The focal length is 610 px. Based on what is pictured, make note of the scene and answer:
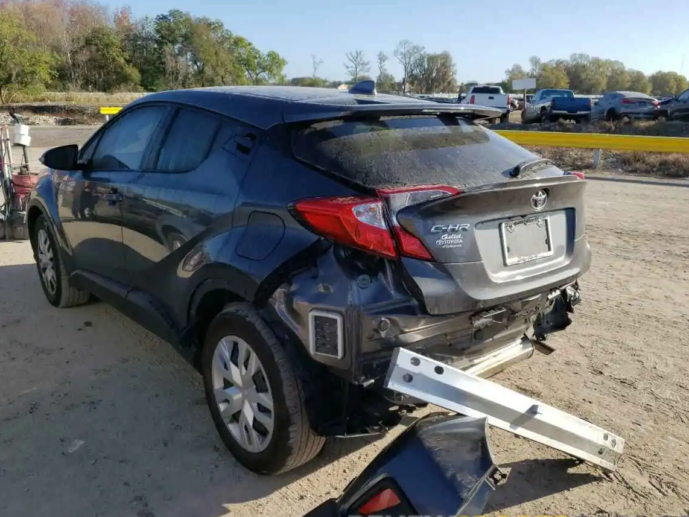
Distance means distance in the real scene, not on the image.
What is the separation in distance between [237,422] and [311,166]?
4.43 ft

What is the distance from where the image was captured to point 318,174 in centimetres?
271

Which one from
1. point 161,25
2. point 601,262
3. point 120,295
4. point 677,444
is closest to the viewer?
point 677,444

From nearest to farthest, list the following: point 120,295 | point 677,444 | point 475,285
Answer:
point 475,285 → point 677,444 → point 120,295

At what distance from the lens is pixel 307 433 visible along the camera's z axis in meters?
2.76

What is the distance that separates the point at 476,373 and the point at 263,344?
1.04 m

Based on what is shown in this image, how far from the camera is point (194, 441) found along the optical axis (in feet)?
10.9

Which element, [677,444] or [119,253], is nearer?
[677,444]

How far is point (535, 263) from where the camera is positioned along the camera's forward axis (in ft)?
9.68

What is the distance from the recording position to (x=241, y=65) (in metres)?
70.9

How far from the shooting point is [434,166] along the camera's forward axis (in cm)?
286

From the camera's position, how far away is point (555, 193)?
3014mm

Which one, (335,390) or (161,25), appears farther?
(161,25)

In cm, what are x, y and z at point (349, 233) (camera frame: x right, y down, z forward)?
(2, -10, 245)

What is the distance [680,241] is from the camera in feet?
23.9

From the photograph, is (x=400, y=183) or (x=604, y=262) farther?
(x=604, y=262)

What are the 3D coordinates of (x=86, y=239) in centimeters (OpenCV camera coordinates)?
(-190, -14, 452)

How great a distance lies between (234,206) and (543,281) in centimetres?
156

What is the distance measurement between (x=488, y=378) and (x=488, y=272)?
1.02m

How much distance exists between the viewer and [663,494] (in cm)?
280

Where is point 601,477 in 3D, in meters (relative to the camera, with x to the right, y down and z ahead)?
(1.28, 1.09, 2.95)

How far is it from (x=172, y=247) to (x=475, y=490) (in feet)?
7.25

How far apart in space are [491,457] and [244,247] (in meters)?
1.48
